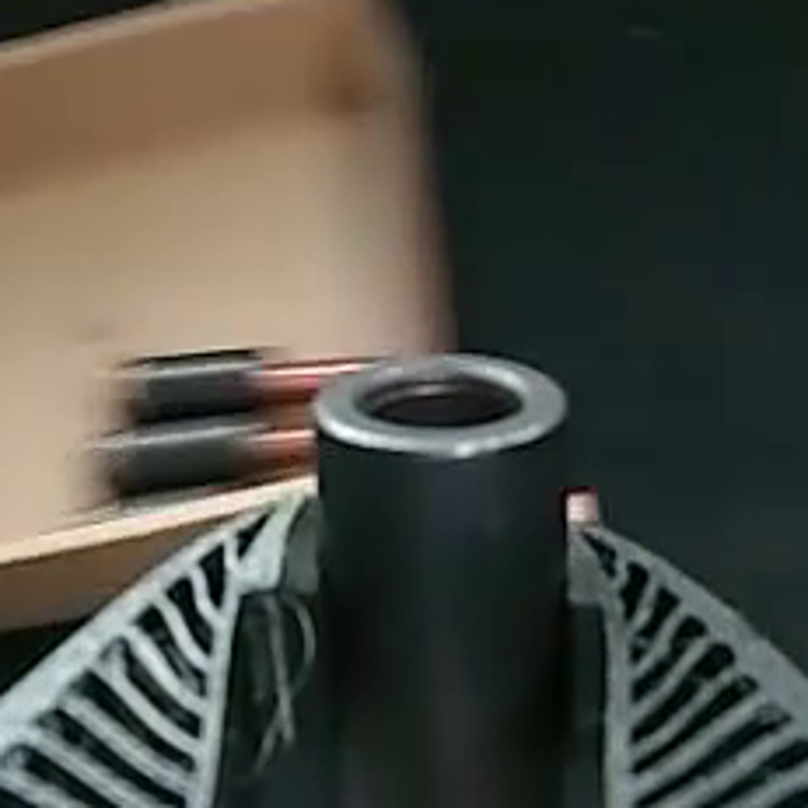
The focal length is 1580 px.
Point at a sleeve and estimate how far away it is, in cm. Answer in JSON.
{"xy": [442, 687], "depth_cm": 12.1}
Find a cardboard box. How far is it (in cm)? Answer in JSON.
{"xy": [36, 267], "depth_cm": 46.6}
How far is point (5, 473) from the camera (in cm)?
42.9
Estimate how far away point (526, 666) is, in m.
0.12
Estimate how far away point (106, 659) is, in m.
0.11
